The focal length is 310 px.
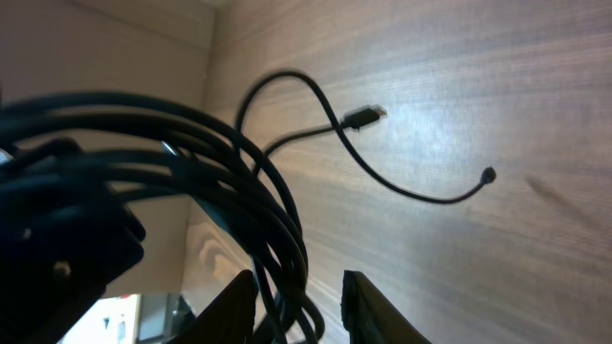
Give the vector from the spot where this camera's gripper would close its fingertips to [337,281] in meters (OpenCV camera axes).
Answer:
(0.044, 0.107, 0.305)

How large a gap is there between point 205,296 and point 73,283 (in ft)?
2.21

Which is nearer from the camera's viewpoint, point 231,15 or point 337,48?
point 337,48

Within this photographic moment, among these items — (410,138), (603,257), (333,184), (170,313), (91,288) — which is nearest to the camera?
(91,288)

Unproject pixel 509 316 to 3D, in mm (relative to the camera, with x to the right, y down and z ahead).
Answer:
(165, 117, 246)

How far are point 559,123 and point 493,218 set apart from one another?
0.09 m

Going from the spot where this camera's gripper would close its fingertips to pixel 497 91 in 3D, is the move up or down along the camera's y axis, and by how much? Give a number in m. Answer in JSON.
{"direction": "up", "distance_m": 0.104}

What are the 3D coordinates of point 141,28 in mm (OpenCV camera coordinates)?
(-379, -335, 719)

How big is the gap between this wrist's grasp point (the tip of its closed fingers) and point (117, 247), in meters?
0.10

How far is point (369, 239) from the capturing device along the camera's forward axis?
1.188 ft

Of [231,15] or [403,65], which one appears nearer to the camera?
[403,65]

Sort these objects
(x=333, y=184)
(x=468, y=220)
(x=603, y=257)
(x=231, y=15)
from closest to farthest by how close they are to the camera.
(x=603, y=257) < (x=468, y=220) < (x=333, y=184) < (x=231, y=15)

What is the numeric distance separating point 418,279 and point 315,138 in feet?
0.77

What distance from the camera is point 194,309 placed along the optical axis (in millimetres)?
788

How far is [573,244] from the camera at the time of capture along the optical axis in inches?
8.61

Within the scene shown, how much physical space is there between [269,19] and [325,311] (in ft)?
1.70

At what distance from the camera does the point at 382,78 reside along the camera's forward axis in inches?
14.38

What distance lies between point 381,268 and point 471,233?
11.0cm

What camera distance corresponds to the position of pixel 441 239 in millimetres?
295

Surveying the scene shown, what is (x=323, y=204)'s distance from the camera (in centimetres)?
43.0

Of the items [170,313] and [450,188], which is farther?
[170,313]

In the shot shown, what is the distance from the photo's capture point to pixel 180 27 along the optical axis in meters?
0.77

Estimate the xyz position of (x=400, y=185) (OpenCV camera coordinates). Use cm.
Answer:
(10.5, 1.6, 33.5)

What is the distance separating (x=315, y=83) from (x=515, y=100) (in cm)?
27.0

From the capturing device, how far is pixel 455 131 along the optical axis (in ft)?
0.96

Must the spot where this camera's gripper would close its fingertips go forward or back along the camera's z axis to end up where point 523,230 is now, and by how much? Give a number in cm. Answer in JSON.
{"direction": "forward", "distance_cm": 14.8}

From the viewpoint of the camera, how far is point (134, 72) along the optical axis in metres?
0.72
